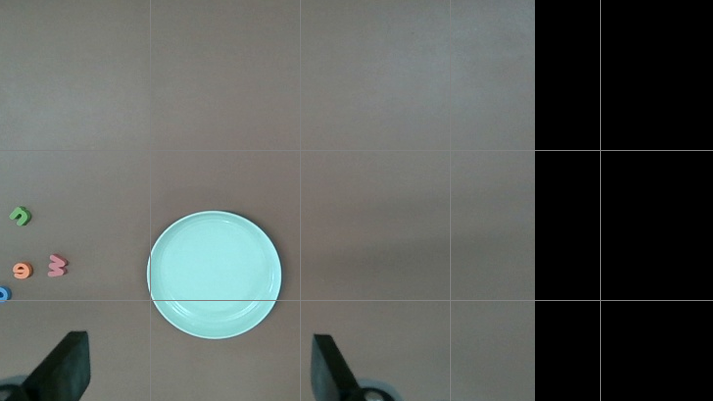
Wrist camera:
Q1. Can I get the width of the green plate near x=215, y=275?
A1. 19.9 cm.

